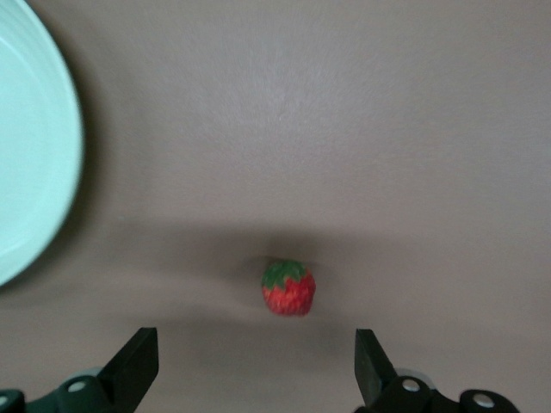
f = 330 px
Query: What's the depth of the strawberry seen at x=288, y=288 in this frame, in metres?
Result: I'd estimate 0.184 metres.
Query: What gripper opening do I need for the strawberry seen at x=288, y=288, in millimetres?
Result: Looks like 31 millimetres.
